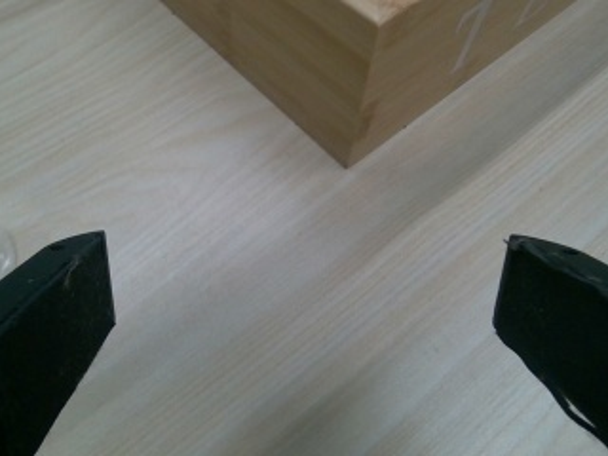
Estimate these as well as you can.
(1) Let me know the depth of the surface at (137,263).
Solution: 6.5 inches
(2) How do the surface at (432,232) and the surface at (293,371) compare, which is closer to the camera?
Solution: the surface at (293,371)
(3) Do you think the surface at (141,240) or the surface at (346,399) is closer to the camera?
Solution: the surface at (346,399)
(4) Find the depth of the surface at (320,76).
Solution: 6.4 inches
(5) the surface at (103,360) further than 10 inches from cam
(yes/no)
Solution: no
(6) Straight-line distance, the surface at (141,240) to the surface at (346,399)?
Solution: 4.0 inches
